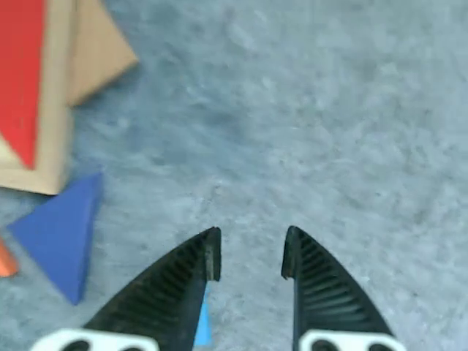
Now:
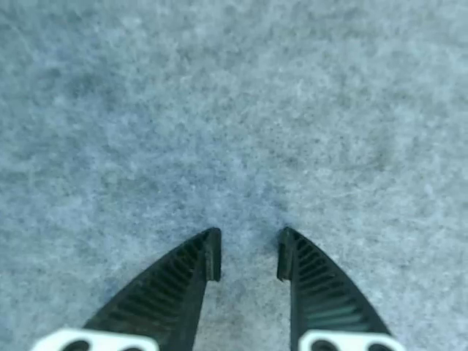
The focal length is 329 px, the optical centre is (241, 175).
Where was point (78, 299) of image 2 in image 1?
hidden
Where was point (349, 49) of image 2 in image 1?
[419, 134]
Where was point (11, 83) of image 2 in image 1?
[164, 105]
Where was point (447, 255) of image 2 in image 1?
[448, 294]
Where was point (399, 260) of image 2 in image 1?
[413, 291]
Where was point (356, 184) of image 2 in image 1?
[398, 230]
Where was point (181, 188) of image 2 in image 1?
[269, 207]
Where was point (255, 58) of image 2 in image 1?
[350, 126]
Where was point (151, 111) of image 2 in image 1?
[263, 147]
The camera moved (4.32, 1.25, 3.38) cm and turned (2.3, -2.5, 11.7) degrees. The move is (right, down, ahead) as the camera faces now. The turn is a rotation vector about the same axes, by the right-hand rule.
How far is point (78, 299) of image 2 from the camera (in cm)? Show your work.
Match in image 1: hidden, so can't triangulate
Estimated depth ~ 12.2 cm
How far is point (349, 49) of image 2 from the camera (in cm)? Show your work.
Match in image 1: (419, 134)
Lens distortion: small
Without the rotation = (419, 134) rotated by (-2.3, 2.5, -11.7) degrees = (426, 109)
Shift in x = 426 - 349 = 77 px
Pixels from centre = 426 - 241 = 185 px
Depth = (focal length * move right - pixels from centre * move ahead) / shift = (329 * 4.32 - 185 * 3.38) / 77 = (1421.28 - 625.3) / 77 = 795.98 / 77 = 10.3 cm
